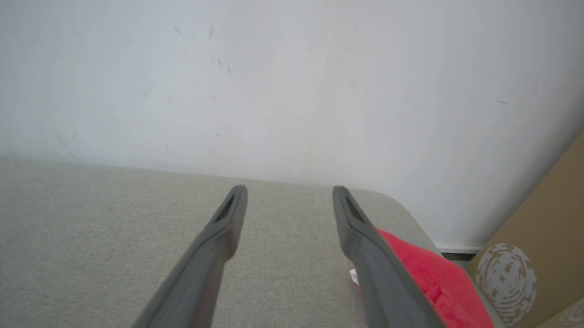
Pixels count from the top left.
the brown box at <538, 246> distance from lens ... 22.2 inches
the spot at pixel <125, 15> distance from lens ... 16.2 inches
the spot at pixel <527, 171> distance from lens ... 25.2 inches
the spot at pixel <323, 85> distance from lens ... 19.6 inches
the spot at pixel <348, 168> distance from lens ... 24.1 inches
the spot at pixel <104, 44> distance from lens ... 17.1 inches
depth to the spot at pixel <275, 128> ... 21.5 inches
